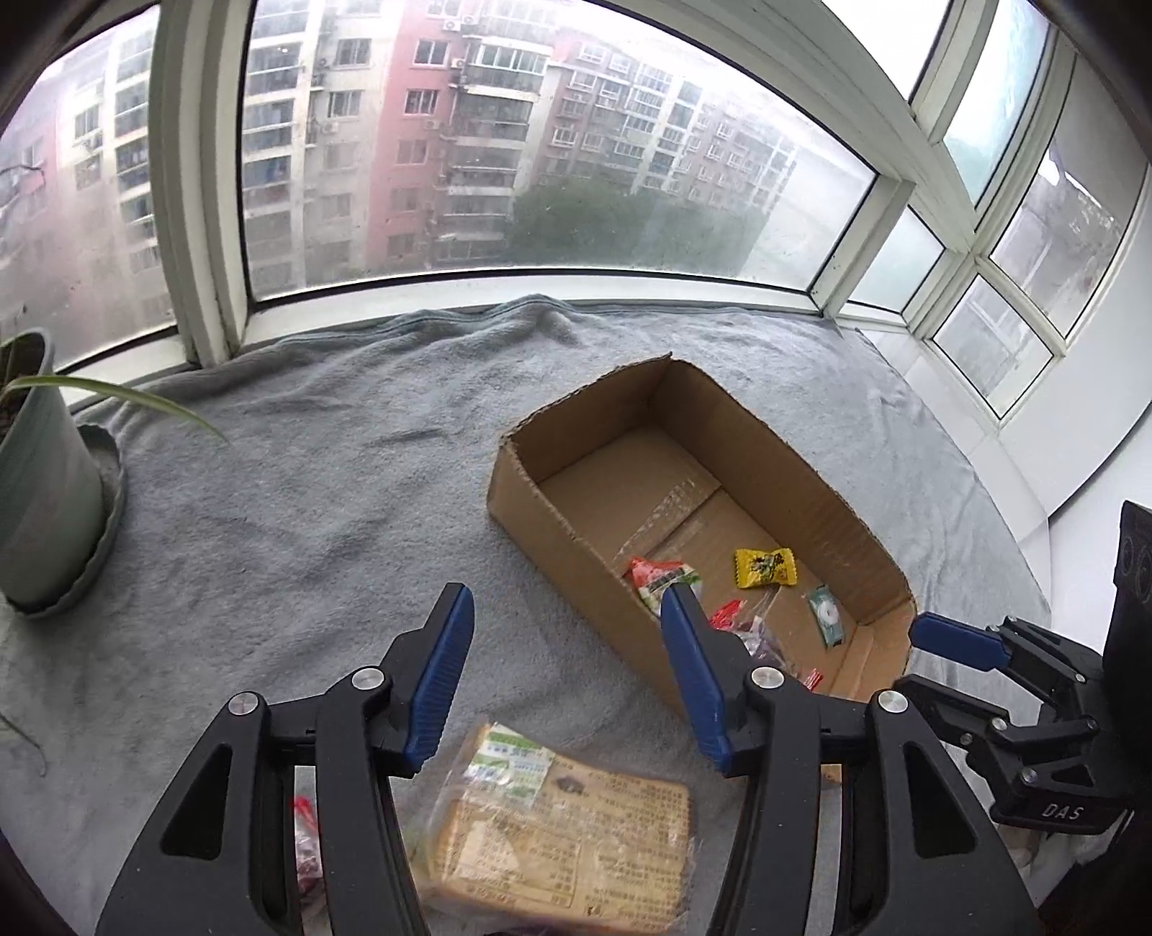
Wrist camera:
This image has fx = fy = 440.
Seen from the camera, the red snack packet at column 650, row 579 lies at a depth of 9.5 in.
